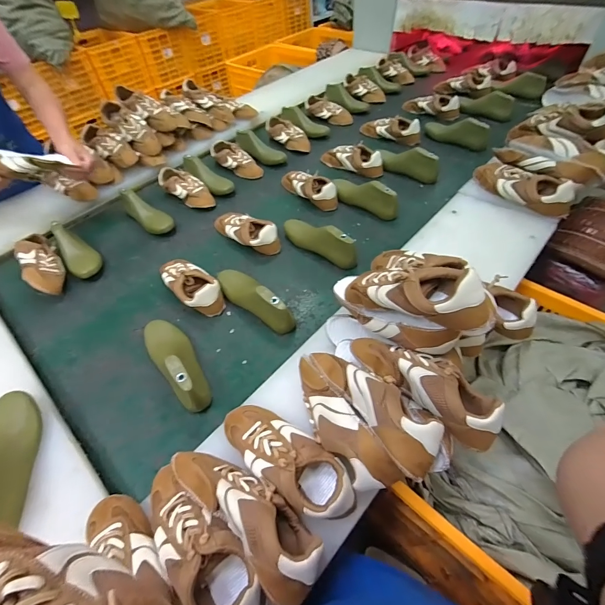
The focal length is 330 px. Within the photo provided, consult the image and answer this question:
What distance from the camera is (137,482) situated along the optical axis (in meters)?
0.528

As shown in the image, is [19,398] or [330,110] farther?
[330,110]

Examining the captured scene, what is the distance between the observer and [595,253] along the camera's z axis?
0.873 metres

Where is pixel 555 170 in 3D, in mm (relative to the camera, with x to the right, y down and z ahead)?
(638, -334, 828)

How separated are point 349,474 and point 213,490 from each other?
6.86 inches

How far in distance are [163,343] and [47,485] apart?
272 mm

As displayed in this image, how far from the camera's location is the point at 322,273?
79.8 centimetres

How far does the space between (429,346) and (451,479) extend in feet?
1.108

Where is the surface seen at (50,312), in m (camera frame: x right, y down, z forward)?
(-0.594, 0.024, 0.772)

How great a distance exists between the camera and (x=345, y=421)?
44.2 centimetres

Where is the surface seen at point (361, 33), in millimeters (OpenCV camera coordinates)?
(323, -1476, 1800)

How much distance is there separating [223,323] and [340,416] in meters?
0.376

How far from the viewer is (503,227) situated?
2.557 ft

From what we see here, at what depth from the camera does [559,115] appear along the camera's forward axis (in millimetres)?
868

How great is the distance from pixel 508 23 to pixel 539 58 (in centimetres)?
35.1

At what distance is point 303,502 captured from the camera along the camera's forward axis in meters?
0.414

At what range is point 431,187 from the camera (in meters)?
0.995

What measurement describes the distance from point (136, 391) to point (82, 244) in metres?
0.479

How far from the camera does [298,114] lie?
4.145ft

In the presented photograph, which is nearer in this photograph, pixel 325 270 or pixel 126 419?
pixel 126 419

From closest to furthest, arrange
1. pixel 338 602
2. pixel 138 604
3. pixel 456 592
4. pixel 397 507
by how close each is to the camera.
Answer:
pixel 138 604 → pixel 338 602 → pixel 397 507 → pixel 456 592

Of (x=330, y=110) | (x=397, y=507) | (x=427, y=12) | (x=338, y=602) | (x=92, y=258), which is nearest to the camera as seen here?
(x=338, y=602)
